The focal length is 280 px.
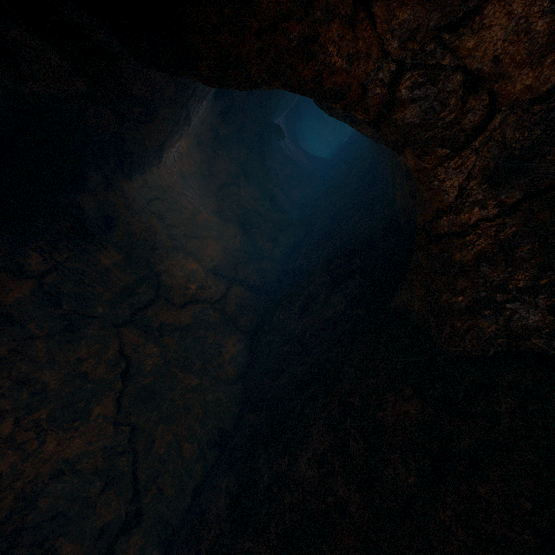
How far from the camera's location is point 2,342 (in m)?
3.79

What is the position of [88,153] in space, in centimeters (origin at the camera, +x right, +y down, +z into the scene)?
(-341, -222, 499)

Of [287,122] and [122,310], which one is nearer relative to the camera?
[122,310]

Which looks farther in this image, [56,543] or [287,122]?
[287,122]

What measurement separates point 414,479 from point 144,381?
4323mm

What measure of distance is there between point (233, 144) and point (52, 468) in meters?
9.99

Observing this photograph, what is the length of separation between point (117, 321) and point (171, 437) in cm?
229

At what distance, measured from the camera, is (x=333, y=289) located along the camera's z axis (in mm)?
5238

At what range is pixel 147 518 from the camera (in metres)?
3.88

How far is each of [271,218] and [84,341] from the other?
7480mm

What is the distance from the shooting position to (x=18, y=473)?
11.7 ft

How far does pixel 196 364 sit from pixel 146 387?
108 centimetres

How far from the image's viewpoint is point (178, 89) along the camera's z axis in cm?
524

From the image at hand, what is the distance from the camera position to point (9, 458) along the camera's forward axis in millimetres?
3539

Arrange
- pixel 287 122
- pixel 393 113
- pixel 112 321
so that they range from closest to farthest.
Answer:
pixel 393 113
pixel 112 321
pixel 287 122

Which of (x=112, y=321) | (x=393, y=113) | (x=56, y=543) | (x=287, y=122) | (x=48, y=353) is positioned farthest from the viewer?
(x=287, y=122)

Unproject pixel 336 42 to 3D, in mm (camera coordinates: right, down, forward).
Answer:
(381, -1526, 1806)

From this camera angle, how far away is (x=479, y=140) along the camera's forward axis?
2082 millimetres

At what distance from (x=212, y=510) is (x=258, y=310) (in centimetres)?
402

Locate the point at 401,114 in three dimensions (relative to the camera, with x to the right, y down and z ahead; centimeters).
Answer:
(92, -121, 207)

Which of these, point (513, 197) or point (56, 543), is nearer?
point (513, 197)

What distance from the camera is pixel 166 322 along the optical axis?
5.89m

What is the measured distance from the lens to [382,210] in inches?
248
